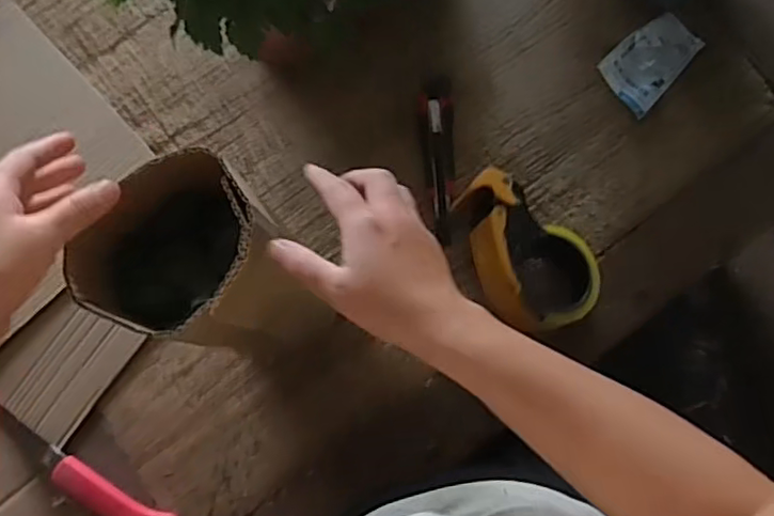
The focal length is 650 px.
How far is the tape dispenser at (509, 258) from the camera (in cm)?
69.5
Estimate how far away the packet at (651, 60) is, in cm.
74.6
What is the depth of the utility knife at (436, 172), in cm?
74.5
